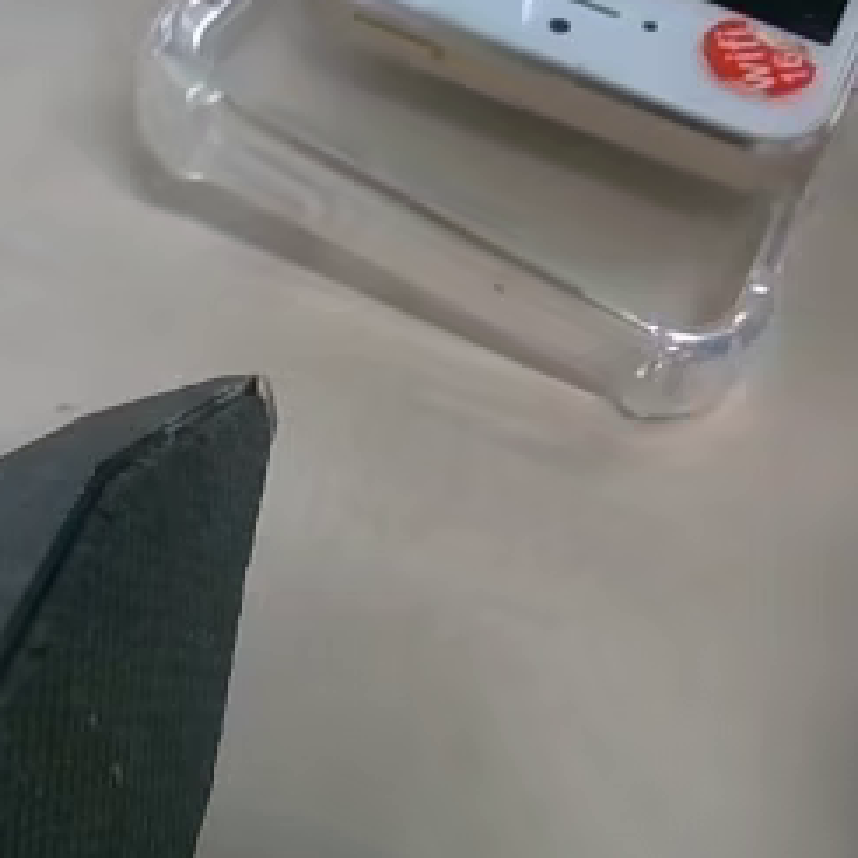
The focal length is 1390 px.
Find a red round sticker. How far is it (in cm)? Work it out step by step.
Location: (754, 61)
Endpoints: (704, 38), (806, 85)
Size in pixels = √((806 − 704)² + (85 − 38)²) = 112 px
Physical size ≈ 1.1 cm
Distance = focal length × physical size / size in pixels = 1390 × 1.1 / 112 = 13.7 cm
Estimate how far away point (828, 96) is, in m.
0.136
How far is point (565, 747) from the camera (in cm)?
10.3
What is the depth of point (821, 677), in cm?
11.0
